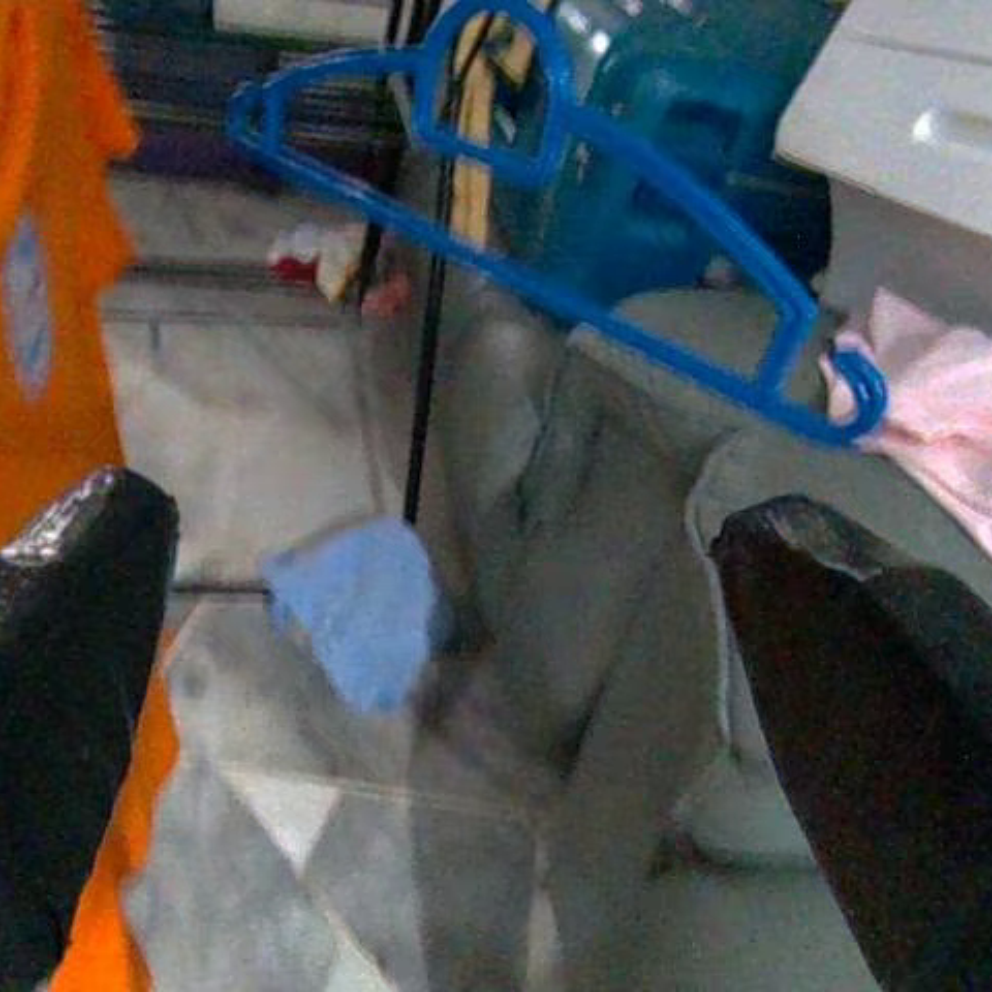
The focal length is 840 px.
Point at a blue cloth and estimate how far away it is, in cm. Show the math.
Position in the image: (362, 594)
Edge pixels: (331, 535), (396, 710)
Size in pixels = √((396 - 331)² + (710 - 535)²) = 187 px
Physical size ≈ 23.6 cm
Depth = focal length · physical size / size in pixels = 840 · 23.6 / 187 = 106.0 cm
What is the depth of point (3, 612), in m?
0.067
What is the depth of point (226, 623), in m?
1.064
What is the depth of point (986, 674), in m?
0.064
